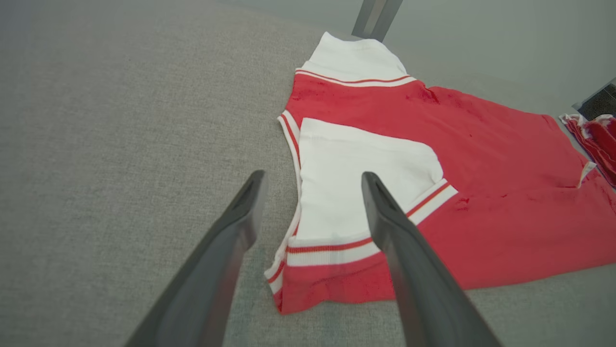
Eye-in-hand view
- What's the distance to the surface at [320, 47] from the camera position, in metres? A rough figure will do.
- From the lens, the surface at [320, 47] is about 0.31 metres away.
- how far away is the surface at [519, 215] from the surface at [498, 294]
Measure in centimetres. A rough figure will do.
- A straight line from the surface at [498, 294] to the surface at [519, 215] would be 8 centimetres long.
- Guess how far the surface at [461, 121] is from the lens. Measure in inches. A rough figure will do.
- From the viewpoint of this photo, the surface at [461, 121] is 11 inches away.
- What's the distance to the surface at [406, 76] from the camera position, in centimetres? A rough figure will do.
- The surface at [406, 76] sits 30 centimetres from the camera.
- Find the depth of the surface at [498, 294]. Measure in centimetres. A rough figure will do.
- The surface at [498, 294] appears at a camera distance of 19 centimetres.
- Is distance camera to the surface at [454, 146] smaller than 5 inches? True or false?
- false
